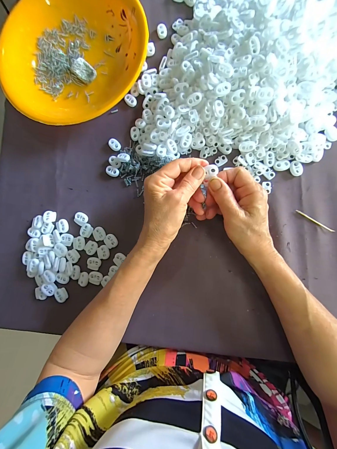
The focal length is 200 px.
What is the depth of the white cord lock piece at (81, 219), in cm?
32.6
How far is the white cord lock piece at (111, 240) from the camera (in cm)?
31.6
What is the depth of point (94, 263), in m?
0.314
